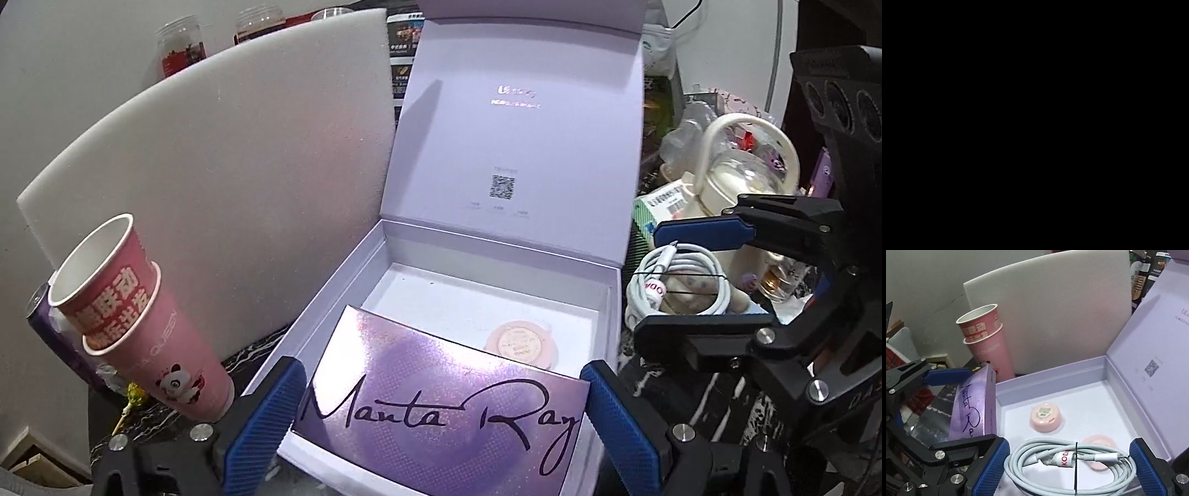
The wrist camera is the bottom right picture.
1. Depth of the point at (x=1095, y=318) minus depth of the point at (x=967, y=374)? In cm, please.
By about 9.4 centimeters.
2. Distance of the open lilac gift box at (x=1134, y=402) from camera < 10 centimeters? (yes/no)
no
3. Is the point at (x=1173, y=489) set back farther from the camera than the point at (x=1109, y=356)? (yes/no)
no
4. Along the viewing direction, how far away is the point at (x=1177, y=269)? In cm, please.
Estimated at 20.3 centimeters.
